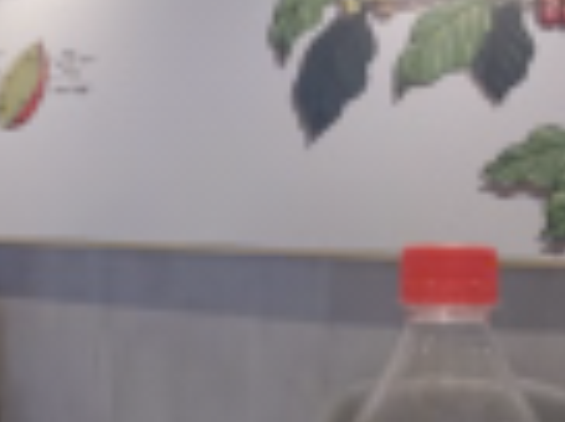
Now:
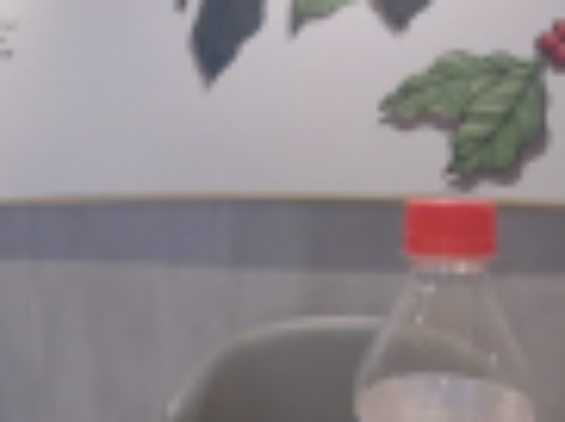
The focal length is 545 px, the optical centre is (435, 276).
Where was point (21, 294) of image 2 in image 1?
[89, 341]
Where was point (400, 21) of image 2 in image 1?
[498, 94]
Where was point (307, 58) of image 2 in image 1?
[410, 123]
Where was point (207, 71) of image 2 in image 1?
[310, 128]
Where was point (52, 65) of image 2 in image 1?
[136, 106]
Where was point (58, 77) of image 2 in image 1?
[144, 120]
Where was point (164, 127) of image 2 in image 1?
[264, 181]
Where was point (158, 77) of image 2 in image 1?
[257, 130]
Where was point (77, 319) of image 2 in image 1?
[154, 369]
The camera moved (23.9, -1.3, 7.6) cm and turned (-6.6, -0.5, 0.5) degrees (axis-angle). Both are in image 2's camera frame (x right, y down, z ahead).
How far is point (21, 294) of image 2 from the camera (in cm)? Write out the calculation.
Match in image 1: (89, 341)
Lens distortion: too large to triangulate
Estimated depth: about 121.3 cm
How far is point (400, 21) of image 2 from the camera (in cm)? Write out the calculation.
Match in image 1: (498, 94)
Lens distortion: too large to triangulate
Estimated depth: about 114.6 cm
